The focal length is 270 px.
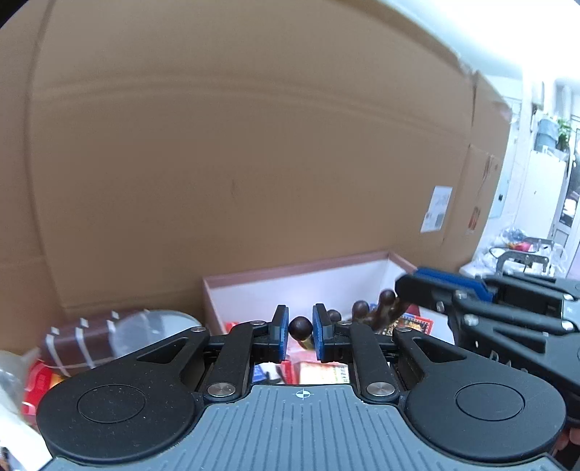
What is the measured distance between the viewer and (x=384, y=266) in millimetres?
445

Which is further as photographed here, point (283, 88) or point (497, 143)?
point (497, 143)

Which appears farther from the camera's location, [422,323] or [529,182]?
[529,182]

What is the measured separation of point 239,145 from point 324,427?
0.251 metres

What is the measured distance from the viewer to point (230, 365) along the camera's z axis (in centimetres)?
7.1

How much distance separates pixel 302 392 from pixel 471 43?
2.541 m

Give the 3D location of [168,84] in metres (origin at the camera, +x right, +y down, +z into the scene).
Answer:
(-0.117, -0.143, 0.187)

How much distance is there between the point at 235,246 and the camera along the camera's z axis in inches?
11.70

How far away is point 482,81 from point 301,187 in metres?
0.504

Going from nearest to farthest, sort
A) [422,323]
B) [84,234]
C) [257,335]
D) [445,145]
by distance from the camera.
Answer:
[257,335]
[84,234]
[422,323]
[445,145]

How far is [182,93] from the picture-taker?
0.198 metres

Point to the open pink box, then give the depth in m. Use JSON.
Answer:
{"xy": [290, 280], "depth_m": 0.355}

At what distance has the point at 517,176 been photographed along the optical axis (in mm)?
861

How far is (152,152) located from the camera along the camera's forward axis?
20.9 cm

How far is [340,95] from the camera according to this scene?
0.904 ft

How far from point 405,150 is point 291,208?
0.659 ft

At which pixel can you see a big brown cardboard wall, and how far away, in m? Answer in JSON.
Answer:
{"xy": [253, 162], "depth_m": 0.264}

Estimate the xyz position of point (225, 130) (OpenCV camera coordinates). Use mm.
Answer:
(-71, -110, 235)

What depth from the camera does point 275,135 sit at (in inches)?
10.31
